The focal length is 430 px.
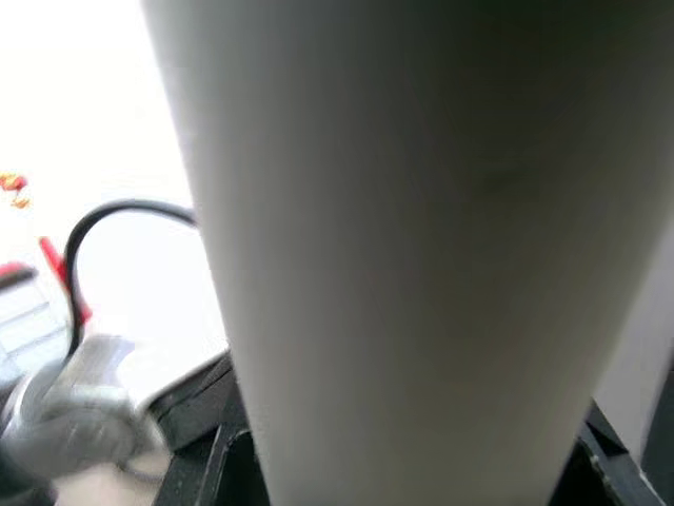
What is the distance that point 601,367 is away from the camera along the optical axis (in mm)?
62

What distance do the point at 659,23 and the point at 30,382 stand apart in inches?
10.72

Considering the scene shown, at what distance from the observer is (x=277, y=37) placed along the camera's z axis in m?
0.043

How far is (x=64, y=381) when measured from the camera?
0.709 ft

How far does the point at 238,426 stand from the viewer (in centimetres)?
6.7

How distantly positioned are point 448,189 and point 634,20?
0.024m

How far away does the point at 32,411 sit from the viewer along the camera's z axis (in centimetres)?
20.6

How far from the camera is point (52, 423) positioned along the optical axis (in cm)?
20.5

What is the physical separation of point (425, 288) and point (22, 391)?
0.245 m

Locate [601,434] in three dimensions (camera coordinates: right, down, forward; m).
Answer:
(0.043, 0.030, 0.068)

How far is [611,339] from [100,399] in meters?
0.230

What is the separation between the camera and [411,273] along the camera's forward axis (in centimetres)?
4.7

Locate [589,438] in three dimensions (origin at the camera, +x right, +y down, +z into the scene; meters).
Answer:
(0.039, 0.030, 0.066)

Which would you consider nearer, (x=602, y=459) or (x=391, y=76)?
(x=391, y=76)

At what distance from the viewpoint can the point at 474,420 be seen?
56mm

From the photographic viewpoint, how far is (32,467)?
22.6 centimetres

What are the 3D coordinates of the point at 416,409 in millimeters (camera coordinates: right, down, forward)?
(10, 21, 55)

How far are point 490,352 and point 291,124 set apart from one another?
0.115 ft
